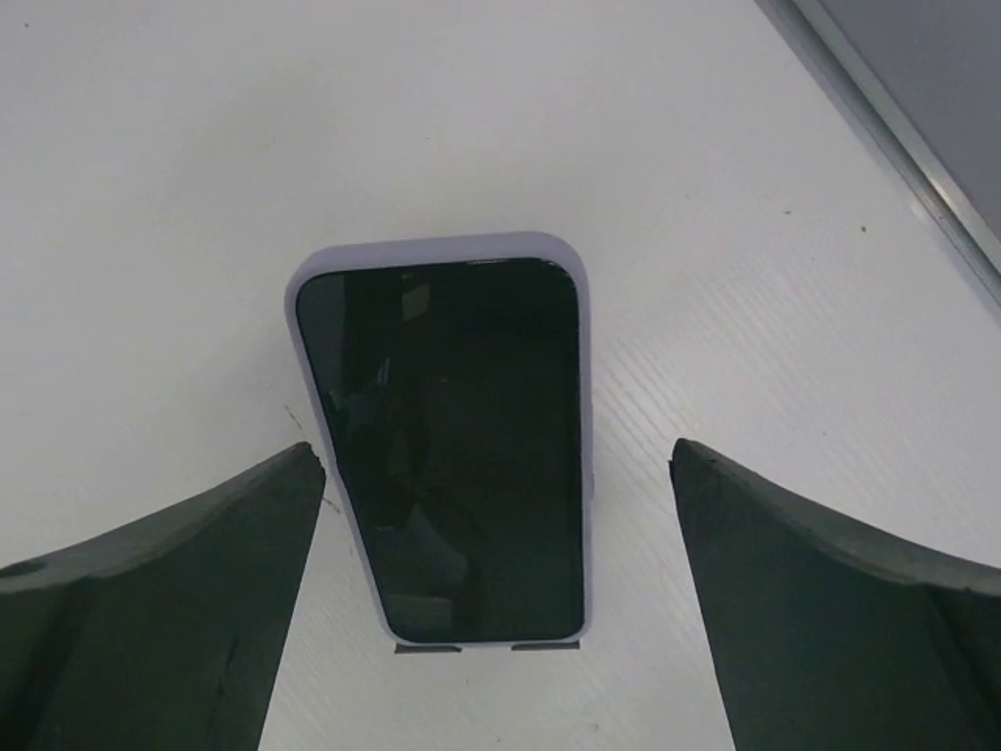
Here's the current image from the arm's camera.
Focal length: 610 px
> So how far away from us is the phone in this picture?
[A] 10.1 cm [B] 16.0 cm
B
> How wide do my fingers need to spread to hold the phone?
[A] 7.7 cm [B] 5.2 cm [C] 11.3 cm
A
